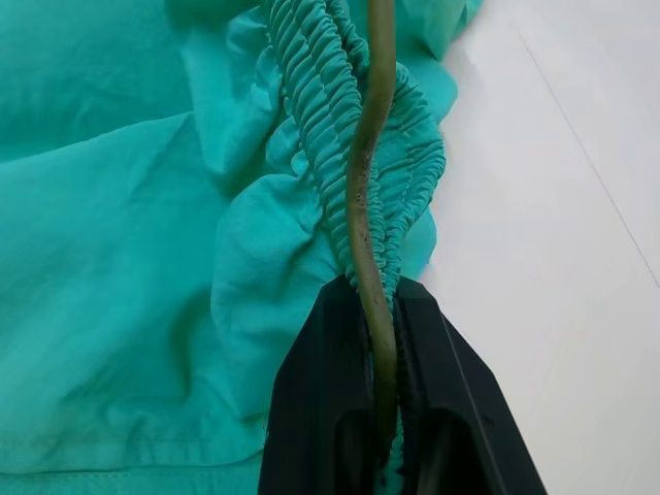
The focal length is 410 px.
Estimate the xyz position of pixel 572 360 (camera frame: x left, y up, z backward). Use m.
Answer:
(-0.120, -0.056, -0.195)

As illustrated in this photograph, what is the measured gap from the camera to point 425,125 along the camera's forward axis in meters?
0.10

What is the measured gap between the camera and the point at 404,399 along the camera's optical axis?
65 mm

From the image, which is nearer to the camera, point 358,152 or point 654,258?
point 358,152

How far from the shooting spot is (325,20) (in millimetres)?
87

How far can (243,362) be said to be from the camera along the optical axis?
0.10 meters

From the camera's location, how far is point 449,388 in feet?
0.20

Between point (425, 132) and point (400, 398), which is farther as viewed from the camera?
point (425, 132)

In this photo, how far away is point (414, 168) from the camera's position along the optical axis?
0.316 ft

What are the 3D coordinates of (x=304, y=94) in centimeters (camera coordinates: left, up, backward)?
(0.5, 3.5, -9.1)

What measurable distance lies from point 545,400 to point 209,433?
15.5cm

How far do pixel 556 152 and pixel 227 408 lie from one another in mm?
239

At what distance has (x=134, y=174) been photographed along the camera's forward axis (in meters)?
0.11

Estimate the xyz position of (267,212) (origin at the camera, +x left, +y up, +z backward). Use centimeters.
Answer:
(1.5, 0.9, -10.2)

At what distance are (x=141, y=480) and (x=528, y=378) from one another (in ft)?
0.54

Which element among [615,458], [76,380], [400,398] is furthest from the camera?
[615,458]

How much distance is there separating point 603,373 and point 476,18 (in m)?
0.23

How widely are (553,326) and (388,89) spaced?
18.1 cm

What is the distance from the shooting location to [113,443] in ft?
0.31

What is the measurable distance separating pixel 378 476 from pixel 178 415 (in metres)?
0.06

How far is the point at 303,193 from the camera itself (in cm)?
9.8

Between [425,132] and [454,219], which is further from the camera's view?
[454,219]

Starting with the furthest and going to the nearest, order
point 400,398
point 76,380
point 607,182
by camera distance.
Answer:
1. point 607,182
2. point 76,380
3. point 400,398
